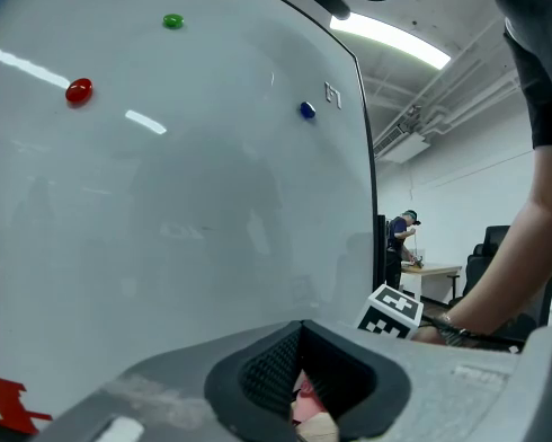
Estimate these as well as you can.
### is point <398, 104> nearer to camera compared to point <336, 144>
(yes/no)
No

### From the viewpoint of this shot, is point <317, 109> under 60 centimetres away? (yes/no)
Yes

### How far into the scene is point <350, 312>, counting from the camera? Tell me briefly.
Close to 29.7 centimetres.

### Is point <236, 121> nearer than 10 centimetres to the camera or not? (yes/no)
No

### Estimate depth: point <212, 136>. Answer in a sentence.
It's 18.6 centimetres away.

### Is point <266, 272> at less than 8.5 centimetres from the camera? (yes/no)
No

